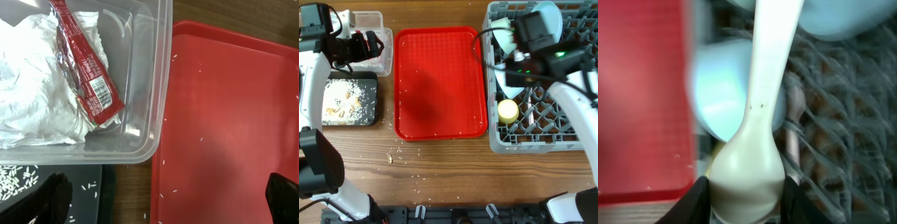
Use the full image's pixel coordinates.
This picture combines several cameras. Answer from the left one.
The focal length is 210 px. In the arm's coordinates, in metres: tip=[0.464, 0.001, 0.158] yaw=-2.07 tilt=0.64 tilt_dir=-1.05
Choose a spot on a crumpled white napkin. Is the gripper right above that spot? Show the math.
Crumpled white napkin: pixel (18, 79)
Going straight down, the gripper lands at: (136, 161)
Error right in the picture ~ -0.091 m
Error up in the picture ~ 0.064 m
Picture right, in the arm's axes = (cos(yaw), sin(yaw)) = (cos(-2.07), sin(-2.07)) = (-0.479, -0.878)
Picture up, in the arm's axes = (-sin(yaw), cos(yaw)) = (0.878, -0.479)
Move = error right * picture right + error up * picture up = -0.091 * (-0.479, -0.878) + 0.064 * (0.878, -0.479) = (0.100, 0.049) m
Goal = tip + move = (0.464, 0.001) + (0.100, 0.049) = (0.564, 0.050) m
Distance to move = sqrt(0.100**2 + 0.049**2) = 0.111 m
Lined up (within 0.02 m)? 0.111 >= 0.02, so no
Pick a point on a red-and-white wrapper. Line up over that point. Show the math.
Red-and-white wrapper: pixel (87, 72)
Going straight down, the gripper lands at: (136, 161)
Error right in the picture ~ -0.038 m
Error up in the picture ~ 0.078 m
Picture right, in the arm's axes = (cos(yaw), sin(yaw)) = (cos(-2.07), sin(-2.07)) = (-0.479, -0.878)
Picture up, in the arm's axes = (-sin(yaw), cos(yaw)) = (0.878, -0.479)
Move = error right * picture right + error up * picture up = -0.038 * (-0.479, -0.878) + 0.078 * (0.878, -0.479) = (0.087, -0.004) m
Goal = tip + move = (0.464, 0.001) + (0.087, -0.004) = (0.551, -0.003) m
Distance to move = sqrt(0.087**2 + (-0.004)**2) = 0.087 m
Lined up to begin with (within 0.02 m)? 0.087 >= 0.02, so no
